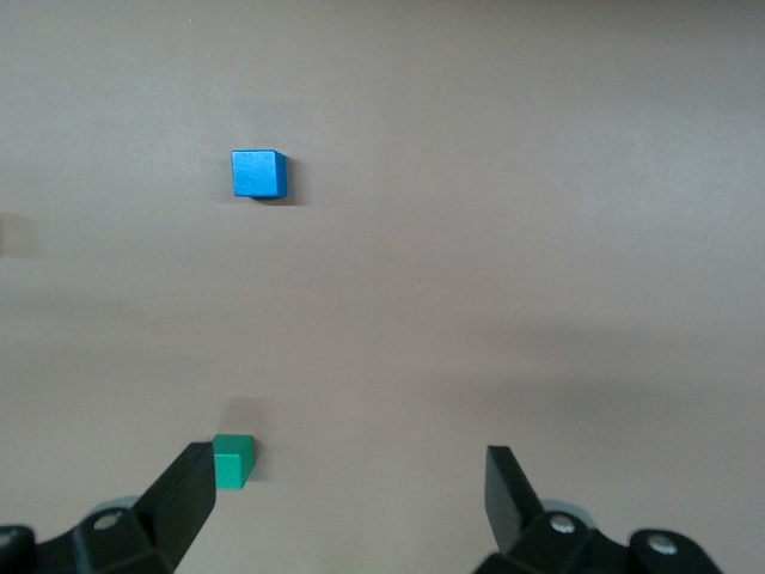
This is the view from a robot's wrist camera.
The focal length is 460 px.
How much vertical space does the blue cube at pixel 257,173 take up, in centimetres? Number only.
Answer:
4.9
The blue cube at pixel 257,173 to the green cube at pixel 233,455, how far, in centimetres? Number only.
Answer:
33.9
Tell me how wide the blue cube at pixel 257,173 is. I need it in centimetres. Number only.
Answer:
5.7
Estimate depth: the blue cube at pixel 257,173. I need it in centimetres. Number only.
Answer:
50.5
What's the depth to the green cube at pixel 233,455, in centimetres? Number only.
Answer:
56.7
